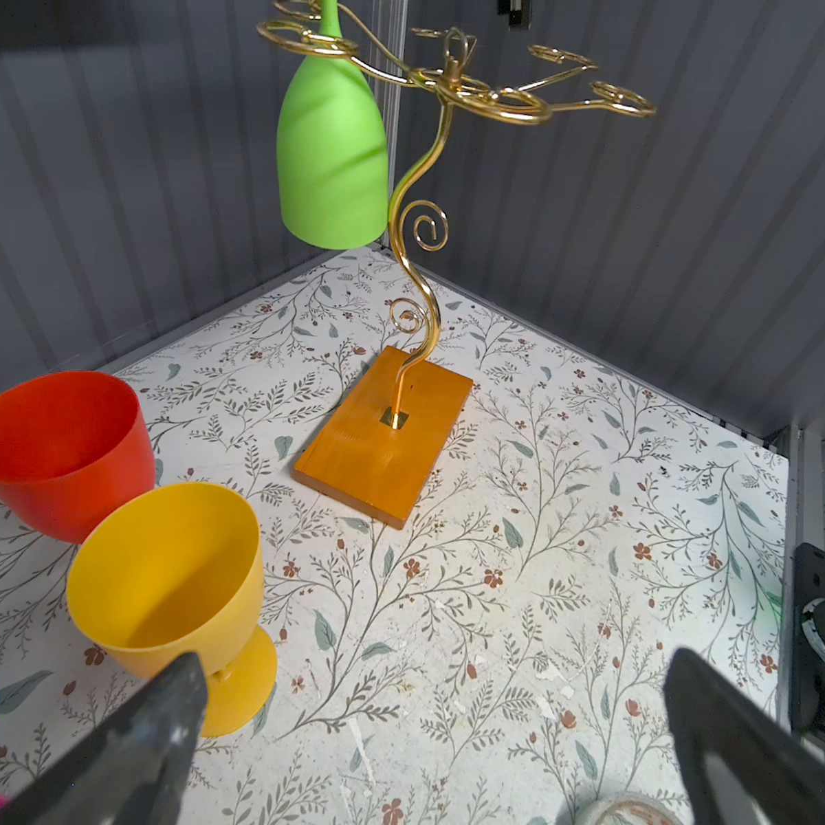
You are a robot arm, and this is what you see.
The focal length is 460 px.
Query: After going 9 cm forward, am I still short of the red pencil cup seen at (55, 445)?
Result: Yes.
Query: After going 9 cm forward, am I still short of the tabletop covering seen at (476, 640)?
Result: Yes.
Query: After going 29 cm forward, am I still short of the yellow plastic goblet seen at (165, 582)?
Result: No.
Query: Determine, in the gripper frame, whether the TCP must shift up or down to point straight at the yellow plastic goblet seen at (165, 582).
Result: Shift down.
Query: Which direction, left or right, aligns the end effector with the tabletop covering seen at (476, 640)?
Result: Looks like right.
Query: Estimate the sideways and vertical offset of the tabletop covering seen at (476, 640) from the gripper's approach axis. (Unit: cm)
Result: Move 3.9 cm right and 24.5 cm down.
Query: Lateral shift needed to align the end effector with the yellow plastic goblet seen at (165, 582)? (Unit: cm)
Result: Approximately 15.8 cm left.
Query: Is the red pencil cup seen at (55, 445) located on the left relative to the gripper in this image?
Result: Yes.
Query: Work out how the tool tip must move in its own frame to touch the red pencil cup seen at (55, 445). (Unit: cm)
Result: Go 24.7 cm left, 6.7 cm down and 20.6 cm forward.
